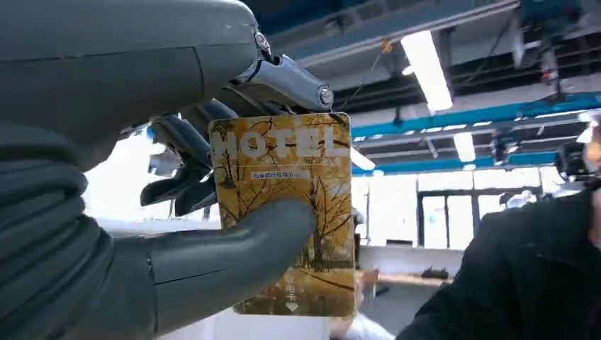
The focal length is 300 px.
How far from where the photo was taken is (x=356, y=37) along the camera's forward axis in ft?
7.70

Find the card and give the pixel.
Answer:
[332, 212]

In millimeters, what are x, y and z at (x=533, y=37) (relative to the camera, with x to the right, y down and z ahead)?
(1243, -732, 1635)

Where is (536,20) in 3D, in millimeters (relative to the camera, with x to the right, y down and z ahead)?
(1241, -811, 1607)

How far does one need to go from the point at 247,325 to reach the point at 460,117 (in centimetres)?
392.5

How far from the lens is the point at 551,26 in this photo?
5.356 feet

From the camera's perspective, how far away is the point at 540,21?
1.62 metres

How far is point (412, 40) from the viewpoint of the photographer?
2.21 metres

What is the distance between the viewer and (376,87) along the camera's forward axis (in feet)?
11.10

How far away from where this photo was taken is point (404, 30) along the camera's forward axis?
84.92 inches

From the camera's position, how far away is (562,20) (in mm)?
1604

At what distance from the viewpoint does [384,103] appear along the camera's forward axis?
351.0cm
